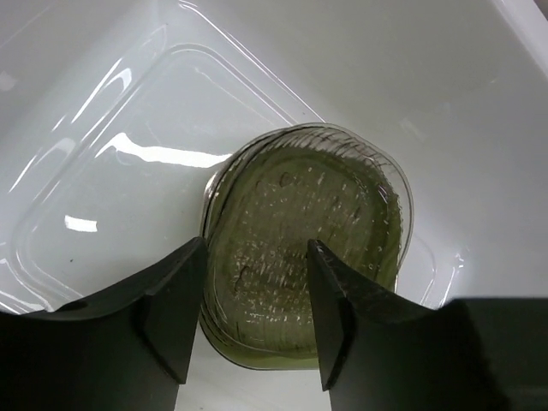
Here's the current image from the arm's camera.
The distance between the lens and point (168, 97) is twenty-four centimetres.
Of point (251, 128) and point (403, 27), the camera is closer to point (403, 27).
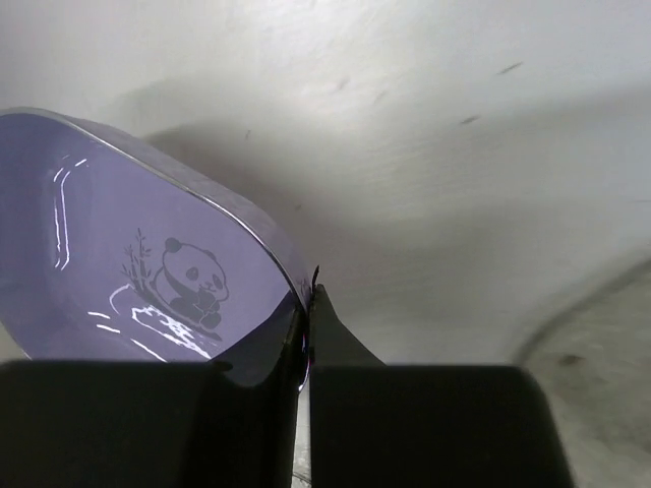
The distance between the lens and point (438, 240) is eighteen centimetres.
Of point (584, 169) and point (431, 251), the camera is closer to point (584, 169).
